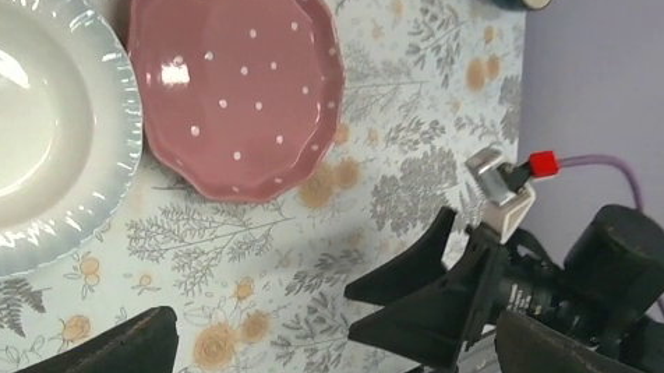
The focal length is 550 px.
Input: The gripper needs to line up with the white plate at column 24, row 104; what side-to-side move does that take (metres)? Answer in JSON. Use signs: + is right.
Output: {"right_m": -0.188}
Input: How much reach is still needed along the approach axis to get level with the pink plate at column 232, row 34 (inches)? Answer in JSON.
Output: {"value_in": 12.3}
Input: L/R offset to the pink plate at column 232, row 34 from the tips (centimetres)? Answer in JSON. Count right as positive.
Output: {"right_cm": -8.3}
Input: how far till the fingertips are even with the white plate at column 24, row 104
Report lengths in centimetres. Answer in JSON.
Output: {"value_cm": 19.2}
